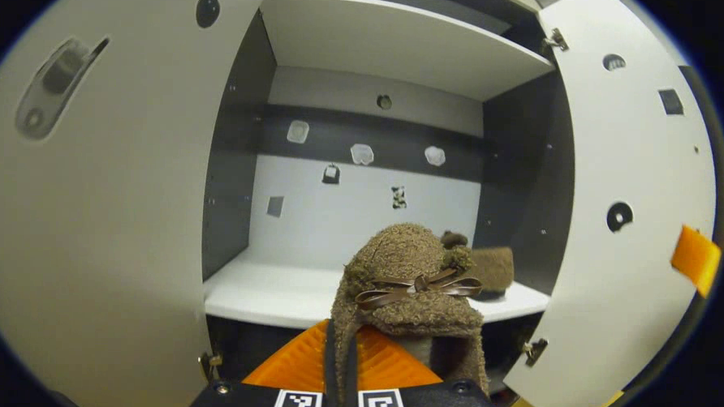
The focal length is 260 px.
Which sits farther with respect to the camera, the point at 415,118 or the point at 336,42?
the point at 415,118

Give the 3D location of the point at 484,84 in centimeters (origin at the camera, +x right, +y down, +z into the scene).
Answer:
(26.0, -27.9, 44.4)

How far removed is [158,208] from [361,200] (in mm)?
388

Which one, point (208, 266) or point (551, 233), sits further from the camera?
point (551, 233)

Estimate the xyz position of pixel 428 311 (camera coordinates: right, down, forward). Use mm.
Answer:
(33, 59, 112)

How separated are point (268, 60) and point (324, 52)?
0.104m

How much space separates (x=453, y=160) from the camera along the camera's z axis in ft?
1.709

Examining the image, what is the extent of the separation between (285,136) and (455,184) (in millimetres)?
364

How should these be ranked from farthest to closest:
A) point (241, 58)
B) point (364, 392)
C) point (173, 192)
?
point (241, 58)
point (173, 192)
point (364, 392)

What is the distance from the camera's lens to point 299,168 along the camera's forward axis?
1.556 ft

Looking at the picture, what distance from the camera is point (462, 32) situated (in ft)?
0.950

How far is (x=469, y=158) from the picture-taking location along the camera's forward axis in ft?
1.727

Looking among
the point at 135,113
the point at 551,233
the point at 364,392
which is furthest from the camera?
the point at 551,233

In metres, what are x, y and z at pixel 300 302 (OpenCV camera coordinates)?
(-0.065, 0.123, 0.258)

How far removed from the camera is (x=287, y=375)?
0.258 feet

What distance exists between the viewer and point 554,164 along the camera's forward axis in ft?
1.056

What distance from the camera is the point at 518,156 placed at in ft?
1.367

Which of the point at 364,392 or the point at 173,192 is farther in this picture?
the point at 173,192

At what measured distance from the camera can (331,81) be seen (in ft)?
1.546

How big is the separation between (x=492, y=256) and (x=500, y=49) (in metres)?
0.365

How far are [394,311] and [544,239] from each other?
0.349 meters

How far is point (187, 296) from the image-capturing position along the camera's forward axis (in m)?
0.179

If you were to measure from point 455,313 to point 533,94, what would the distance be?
46.9cm
